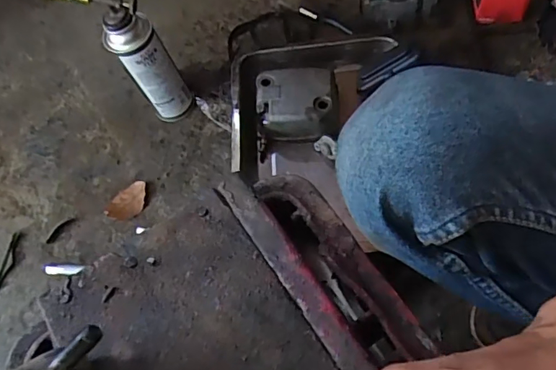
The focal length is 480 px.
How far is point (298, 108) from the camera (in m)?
0.668
